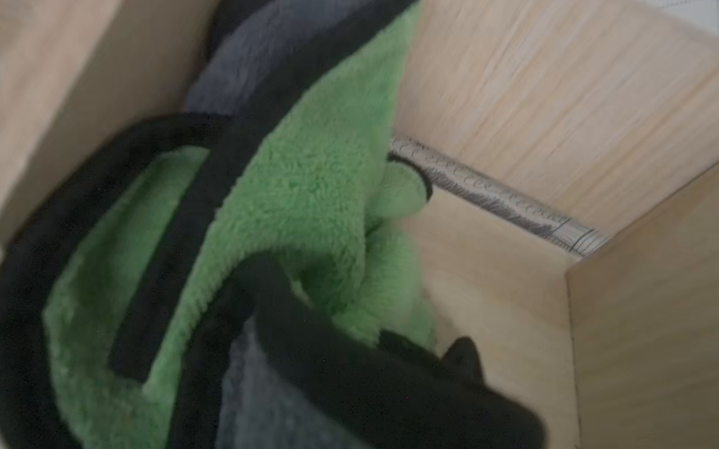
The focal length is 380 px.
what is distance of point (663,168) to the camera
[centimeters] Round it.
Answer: Approximately 17 cm.
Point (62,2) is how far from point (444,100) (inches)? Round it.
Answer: Around 6 in, point to point.
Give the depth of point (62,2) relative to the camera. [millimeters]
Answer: Looks like 55 mm.
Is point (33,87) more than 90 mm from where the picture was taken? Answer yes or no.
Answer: No
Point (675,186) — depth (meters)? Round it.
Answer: Depth: 0.18 m.
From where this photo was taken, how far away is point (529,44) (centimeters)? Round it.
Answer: It's roughly 15 cm from the lens.
